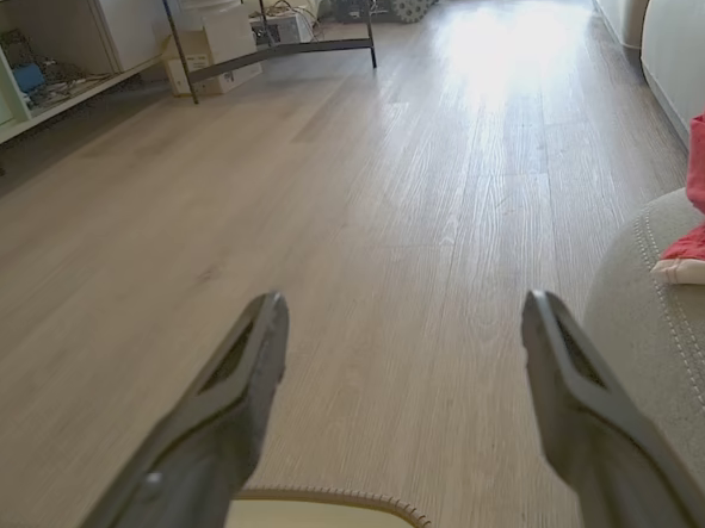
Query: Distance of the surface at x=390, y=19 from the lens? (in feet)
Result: 10.7
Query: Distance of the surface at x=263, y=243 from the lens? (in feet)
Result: 4.1
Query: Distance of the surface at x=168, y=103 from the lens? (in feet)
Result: 8.0
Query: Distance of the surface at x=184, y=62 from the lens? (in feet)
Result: 7.4
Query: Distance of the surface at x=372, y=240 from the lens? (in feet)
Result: 3.9
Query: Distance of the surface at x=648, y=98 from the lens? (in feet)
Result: 5.1
